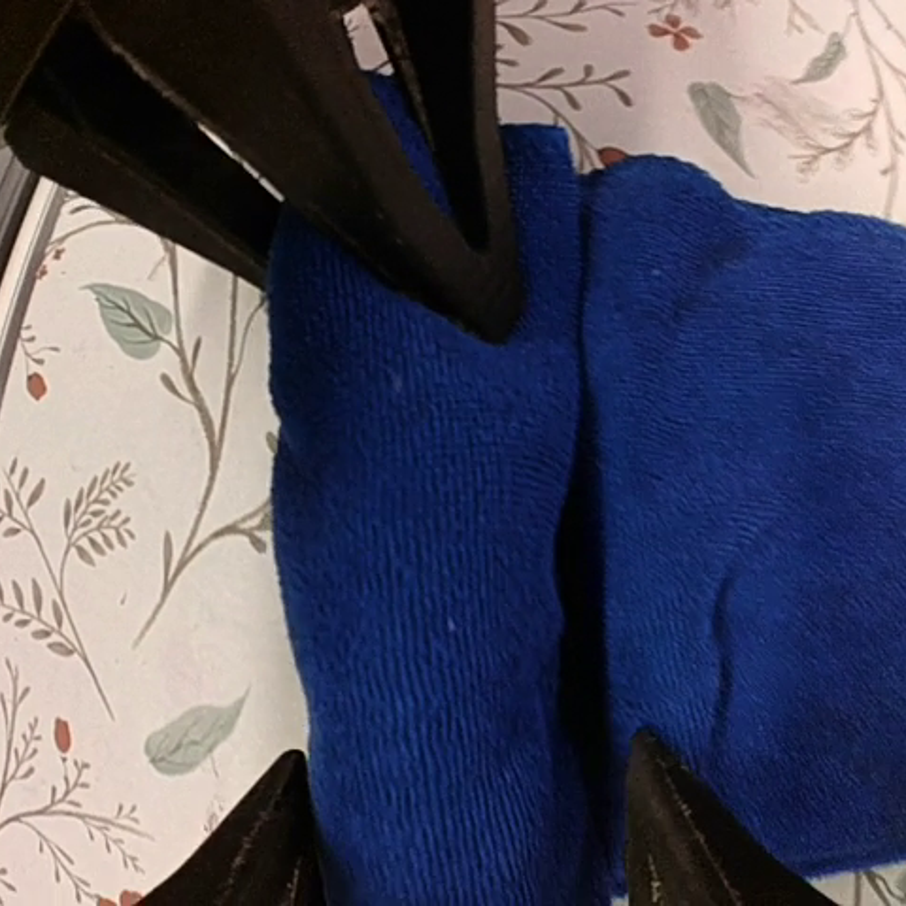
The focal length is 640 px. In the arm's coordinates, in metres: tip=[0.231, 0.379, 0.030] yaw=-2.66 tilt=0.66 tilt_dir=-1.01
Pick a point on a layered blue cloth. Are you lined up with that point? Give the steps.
Layered blue cloth: at (740, 510)
Where the gripper would land, going straight down: (473, 776)
Error right in the picture ≈ 0.050 m
Error up in the picture ≈ 0.042 m
Picture right, in the arm's axes = (cos(yaw), sin(yaw)) = (cos(-2.66), sin(-2.66)) = (-0.886, -0.463)
Picture up, in the arm's axes = (-sin(yaw), cos(yaw)) = (0.463, -0.886)
Move = error right × picture right + error up × picture up = 0.050 × (-0.886, -0.463) + 0.042 × (0.463, -0.886) = (-0.025, -0.060) m
Goal = tip + move = (0.231, 0.379) + (-0.025, -0.060) = (0.206, 0.319) m
Distance to move = √((-0.025)² + (-0.060)²) = 0.065 m
Lined up (within 0.02 m)? 0.065 ≥ 0.02, so no
